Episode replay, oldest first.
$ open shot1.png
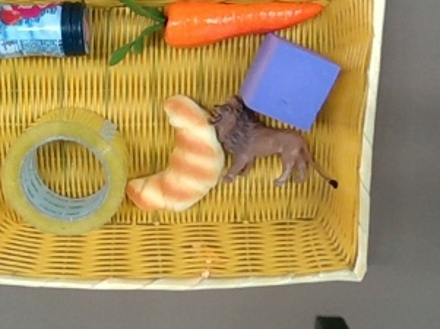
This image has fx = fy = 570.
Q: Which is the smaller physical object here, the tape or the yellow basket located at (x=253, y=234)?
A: The tape
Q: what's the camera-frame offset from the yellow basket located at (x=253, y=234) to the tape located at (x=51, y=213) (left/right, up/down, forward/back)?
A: Left by 19.3 cm, then up by 2.7 cm, then back by 3.2 cm
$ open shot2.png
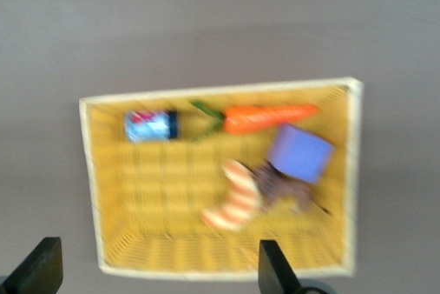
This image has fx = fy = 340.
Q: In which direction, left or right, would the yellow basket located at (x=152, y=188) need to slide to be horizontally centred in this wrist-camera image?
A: Right
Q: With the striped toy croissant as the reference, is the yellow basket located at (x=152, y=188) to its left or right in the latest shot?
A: Left
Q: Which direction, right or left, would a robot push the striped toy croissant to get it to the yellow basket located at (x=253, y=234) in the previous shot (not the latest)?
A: Right
